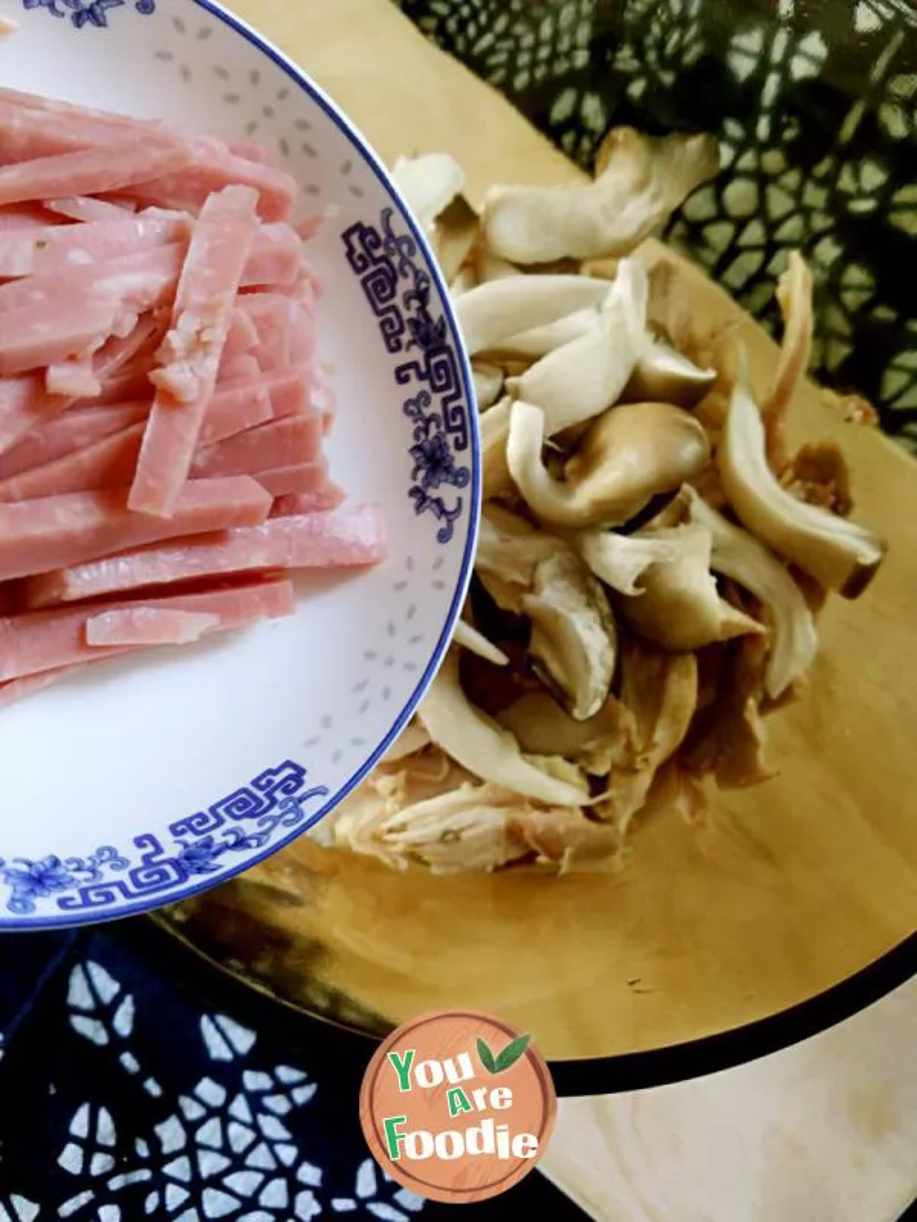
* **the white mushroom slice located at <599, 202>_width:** 0.02 m.
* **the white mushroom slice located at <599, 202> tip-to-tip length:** 0.05 m.
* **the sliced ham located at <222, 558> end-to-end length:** 0.07 m.
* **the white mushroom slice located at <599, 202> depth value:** 0.30 m.
